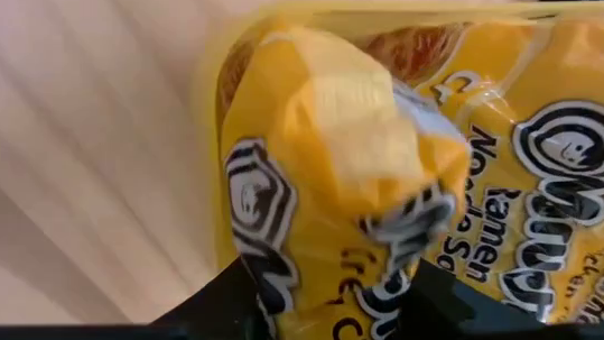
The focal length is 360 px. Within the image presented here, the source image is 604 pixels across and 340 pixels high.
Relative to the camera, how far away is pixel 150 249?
5.64 inches

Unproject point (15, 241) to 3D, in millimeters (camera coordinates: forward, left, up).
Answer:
(121, 99, -25)

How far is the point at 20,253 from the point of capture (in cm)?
12.3

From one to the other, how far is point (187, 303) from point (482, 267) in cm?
9.1

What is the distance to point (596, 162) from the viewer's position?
0.105 meters

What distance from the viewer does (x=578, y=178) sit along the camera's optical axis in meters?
0.106

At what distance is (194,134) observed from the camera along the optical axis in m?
0.137

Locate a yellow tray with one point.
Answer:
[230, 48]

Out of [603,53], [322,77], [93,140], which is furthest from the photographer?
[93,140]

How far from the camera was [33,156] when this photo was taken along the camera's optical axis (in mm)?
117

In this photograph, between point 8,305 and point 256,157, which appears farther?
point 8,305

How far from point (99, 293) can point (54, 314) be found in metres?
0.017

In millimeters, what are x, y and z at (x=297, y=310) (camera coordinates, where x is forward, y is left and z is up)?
(69, 1, -27)

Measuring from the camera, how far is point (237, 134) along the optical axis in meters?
0.068

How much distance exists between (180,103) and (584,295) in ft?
0.489

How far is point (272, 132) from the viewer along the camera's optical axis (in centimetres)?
6.2

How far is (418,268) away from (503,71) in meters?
0.067

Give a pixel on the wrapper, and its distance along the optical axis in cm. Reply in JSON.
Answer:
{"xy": [327, 260], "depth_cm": 6.4}

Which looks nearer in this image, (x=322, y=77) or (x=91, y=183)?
(x=322, y=77)
